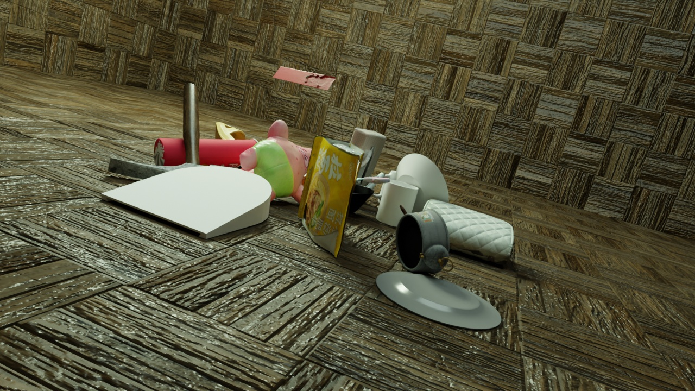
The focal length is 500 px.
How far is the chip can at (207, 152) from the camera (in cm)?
109.6
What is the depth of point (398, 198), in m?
1.093
